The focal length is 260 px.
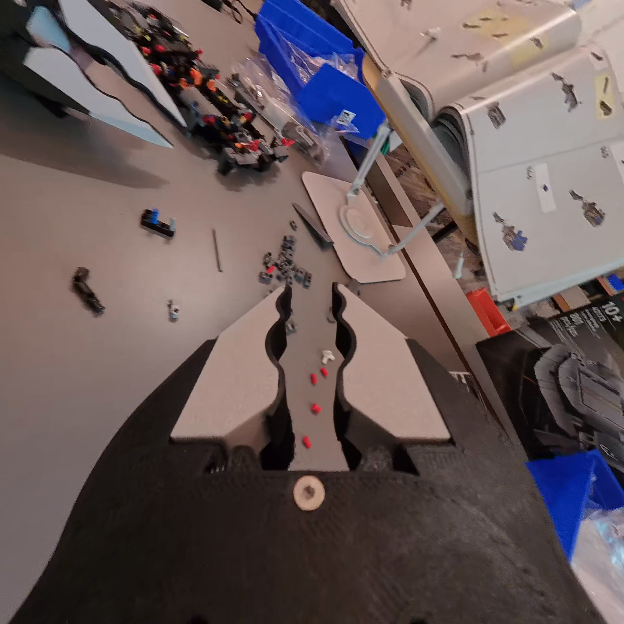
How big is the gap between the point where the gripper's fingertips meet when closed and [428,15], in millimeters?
453

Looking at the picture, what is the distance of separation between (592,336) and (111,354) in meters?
0.615

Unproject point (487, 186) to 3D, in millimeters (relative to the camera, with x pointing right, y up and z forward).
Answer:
(190, 136, 282)

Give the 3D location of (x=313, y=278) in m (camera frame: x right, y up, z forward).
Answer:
(0.002, 0.047, 0.359)

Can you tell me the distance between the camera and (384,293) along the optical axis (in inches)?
17.27

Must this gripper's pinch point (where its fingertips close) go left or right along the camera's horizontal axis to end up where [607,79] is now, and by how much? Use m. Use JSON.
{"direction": "right", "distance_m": 0.325}

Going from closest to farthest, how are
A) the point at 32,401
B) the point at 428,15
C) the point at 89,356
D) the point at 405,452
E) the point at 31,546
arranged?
the point at 405,452 < the point at 31,546 < the point at 32,401 < the point at 89,356 < the point at 428,15

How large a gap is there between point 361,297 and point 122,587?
38.0 cm

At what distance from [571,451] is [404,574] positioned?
0.573m

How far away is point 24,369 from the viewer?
17.0cm

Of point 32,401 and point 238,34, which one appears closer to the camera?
point 32,401

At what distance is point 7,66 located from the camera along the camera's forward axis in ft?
0.632

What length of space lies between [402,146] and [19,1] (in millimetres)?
4050

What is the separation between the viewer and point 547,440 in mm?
438

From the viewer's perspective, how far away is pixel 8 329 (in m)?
0.174

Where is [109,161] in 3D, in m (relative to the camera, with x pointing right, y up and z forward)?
(-0.206, 0.153, 0.266)

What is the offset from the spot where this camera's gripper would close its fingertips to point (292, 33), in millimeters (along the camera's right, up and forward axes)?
(-44, 602, 428)

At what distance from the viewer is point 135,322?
0.217m

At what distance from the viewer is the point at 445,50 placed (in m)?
0.325

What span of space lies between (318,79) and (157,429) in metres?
0.628

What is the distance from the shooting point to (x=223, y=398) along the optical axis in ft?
0.235

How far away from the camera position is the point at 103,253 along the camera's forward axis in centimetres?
22.6

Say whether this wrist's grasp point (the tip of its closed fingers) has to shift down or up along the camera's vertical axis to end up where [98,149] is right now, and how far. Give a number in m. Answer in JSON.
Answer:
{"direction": "up", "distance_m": 0.151}

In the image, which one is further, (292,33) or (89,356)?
(292,33)

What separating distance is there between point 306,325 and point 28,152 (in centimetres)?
29.8

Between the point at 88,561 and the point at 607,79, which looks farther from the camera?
the point at 607,79

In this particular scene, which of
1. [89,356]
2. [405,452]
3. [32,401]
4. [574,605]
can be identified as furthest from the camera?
[89,356]
